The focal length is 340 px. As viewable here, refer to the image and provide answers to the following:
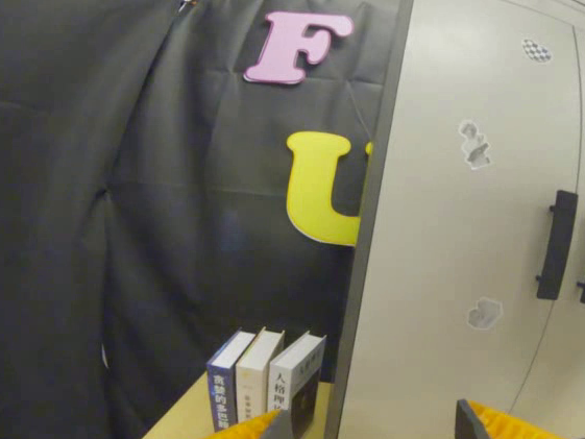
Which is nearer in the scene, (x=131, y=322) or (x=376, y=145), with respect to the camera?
(x=376, y=145)

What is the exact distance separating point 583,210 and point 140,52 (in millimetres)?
1188

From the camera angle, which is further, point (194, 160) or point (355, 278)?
point (194, 160)

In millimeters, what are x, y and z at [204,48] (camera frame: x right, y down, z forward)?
(-321, -632, 941)

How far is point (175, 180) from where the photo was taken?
89.6 centimetres

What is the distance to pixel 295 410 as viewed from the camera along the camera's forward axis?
0.499 meters

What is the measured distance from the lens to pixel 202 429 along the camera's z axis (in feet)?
1.804

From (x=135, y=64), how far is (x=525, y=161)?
1050 millimetres

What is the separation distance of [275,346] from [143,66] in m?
0.983

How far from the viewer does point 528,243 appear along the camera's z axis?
0.343m

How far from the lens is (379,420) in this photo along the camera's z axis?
0.382 m

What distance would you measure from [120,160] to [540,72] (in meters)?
1.029

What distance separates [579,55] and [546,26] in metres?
0.075

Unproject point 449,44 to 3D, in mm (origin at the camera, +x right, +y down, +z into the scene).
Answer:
(192, -277, 356)

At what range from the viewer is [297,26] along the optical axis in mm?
947

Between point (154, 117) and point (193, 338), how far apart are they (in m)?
0.739

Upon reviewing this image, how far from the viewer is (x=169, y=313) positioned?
0.898 m

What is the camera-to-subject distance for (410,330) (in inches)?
14.68

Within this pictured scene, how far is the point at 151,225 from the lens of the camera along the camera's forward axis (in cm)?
89.4

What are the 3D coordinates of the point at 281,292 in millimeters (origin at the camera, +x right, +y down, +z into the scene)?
(-35, 219, 874)

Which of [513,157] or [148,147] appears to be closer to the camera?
[513,157]
